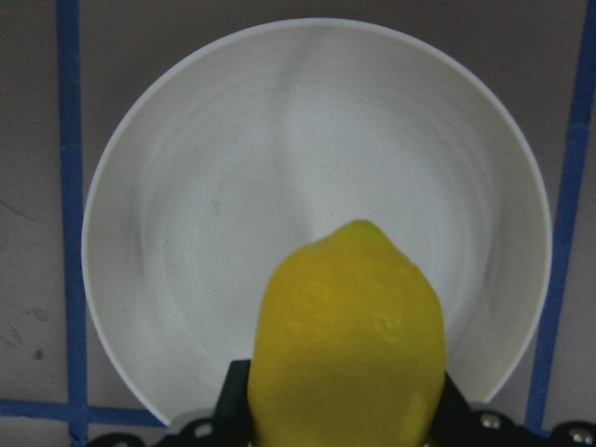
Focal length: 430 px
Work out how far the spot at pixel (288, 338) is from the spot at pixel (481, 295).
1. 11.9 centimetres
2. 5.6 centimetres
1. 11.9 centimetres

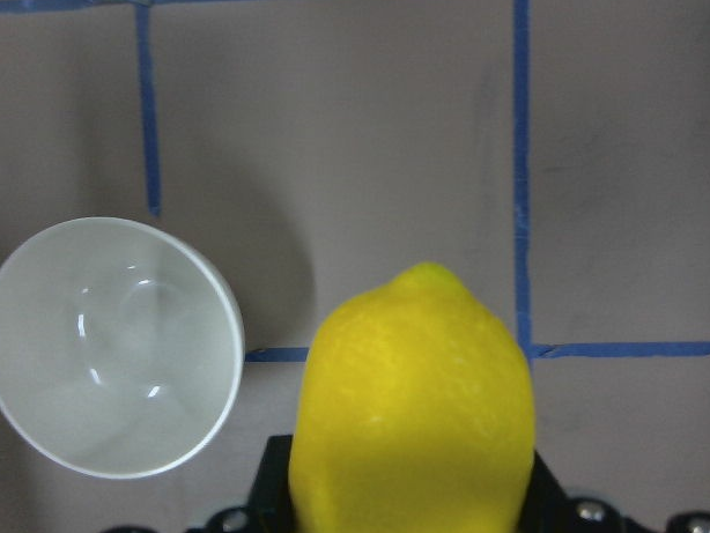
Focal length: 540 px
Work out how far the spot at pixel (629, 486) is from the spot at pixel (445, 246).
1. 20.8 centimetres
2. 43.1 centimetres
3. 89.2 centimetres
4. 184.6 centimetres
1. 20.8 centimetres

